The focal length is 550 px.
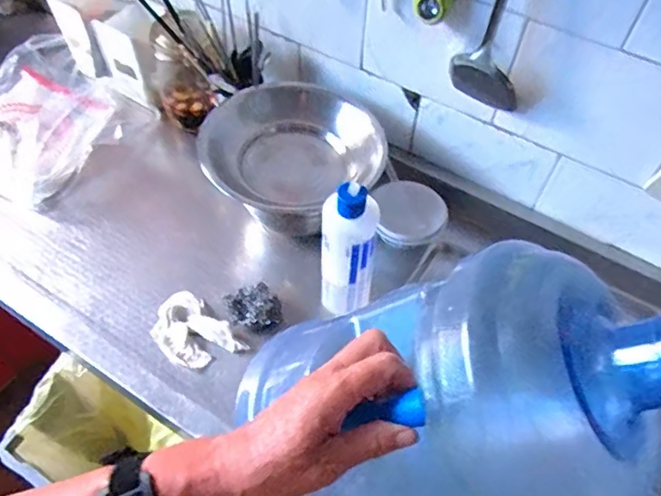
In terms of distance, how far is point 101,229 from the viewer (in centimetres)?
80.1

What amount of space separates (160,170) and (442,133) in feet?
1.447

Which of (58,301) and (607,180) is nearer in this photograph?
(607,180)

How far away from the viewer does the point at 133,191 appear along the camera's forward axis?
2.756 feet

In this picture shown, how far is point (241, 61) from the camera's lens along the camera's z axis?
31.38 inches

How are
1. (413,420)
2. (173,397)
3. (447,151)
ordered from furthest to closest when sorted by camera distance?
(447,151) → (173,397) → (413,420)

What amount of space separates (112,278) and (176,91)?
326 millimetres

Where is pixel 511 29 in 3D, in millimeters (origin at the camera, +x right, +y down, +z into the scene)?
(201, -242, 617)

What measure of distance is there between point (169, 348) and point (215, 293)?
9.5cm

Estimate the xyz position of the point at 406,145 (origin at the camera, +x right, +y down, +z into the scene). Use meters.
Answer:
(0.117, -0.156, 0.847)

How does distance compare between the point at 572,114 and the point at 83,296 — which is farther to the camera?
the point at 83,296

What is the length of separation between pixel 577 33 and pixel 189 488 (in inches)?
22.40

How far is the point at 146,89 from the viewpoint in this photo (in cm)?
89.7

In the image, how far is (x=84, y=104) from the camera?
33.73 inches

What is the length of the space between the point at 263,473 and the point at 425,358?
12.2 centimetres

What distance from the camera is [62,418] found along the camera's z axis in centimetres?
72.8

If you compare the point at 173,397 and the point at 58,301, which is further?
the point at 58,301

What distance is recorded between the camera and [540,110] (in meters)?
0.671

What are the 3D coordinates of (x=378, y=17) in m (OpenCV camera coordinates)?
(0.060, -0.288, 0.698)

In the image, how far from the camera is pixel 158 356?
68.6 cm

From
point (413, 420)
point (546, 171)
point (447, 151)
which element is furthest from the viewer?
point (447, 151)

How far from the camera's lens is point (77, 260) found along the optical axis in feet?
2.514

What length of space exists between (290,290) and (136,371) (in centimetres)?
22.8
